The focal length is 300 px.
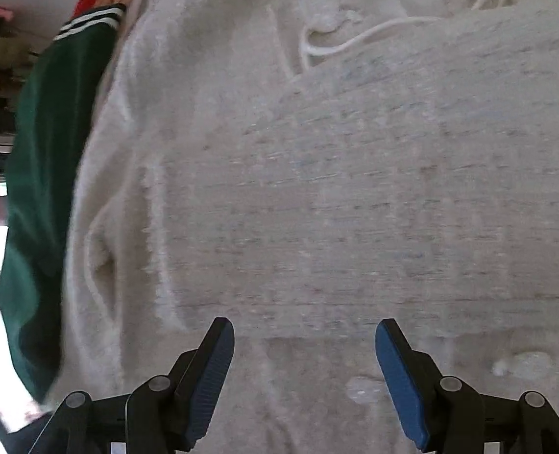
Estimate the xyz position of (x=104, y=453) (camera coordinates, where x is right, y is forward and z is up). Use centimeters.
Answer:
(-5.3, 5.6, -6.2)

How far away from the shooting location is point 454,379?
66 mm

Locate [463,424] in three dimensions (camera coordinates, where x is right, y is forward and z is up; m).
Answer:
(0.042, 0.049, -0.046)

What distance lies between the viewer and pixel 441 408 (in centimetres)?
6.0

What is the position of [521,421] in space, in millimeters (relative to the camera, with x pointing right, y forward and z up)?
(62, 46, -51)

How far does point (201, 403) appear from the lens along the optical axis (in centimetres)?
7.5

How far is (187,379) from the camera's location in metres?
0.077

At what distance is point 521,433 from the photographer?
0.043m

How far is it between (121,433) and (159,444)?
0.069 ft

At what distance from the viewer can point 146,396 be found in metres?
0.066

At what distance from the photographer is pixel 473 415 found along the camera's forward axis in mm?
51

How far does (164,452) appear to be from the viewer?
0.048m

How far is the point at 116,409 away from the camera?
0.066 m
